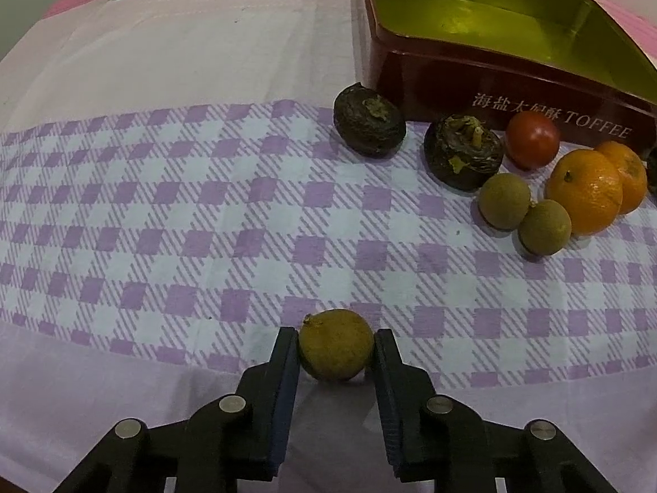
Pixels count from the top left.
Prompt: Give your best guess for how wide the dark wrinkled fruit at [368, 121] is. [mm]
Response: 36

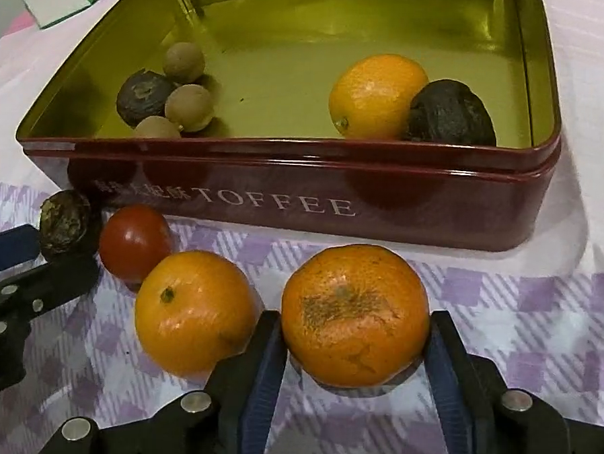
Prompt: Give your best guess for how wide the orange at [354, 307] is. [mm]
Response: 40

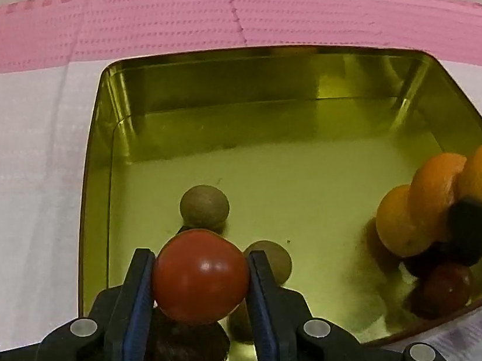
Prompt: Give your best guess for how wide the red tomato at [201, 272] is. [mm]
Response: 29

